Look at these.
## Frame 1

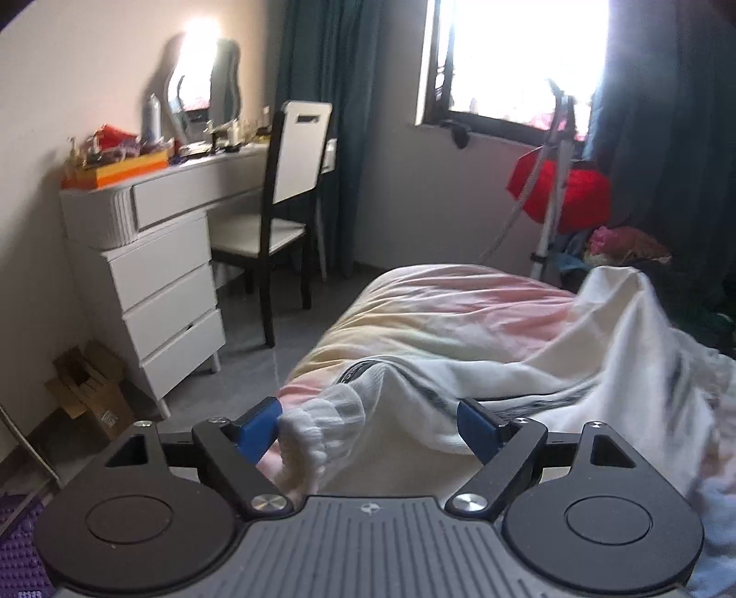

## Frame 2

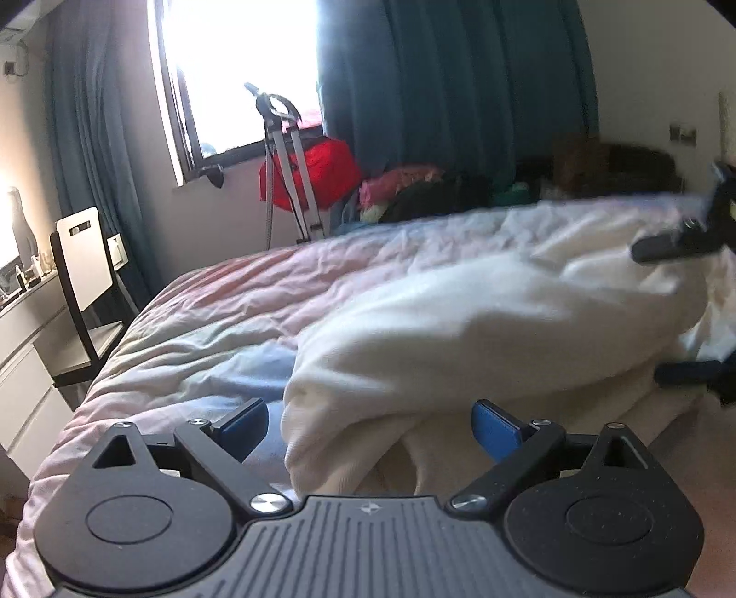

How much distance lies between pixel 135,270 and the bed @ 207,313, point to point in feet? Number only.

4.8

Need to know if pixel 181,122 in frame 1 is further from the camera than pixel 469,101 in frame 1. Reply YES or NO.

NO

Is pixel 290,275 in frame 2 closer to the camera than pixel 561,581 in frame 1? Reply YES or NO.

NO

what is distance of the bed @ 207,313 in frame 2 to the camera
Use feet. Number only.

1.5

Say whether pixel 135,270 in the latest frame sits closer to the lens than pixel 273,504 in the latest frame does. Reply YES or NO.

NO

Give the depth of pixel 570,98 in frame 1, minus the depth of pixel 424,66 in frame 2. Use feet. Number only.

-1.8

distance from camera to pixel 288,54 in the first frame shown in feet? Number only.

4.3

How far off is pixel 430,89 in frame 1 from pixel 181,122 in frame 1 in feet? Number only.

3.8

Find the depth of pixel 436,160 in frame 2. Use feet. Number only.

5.0

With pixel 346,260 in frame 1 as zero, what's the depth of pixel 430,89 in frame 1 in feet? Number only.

-1.4

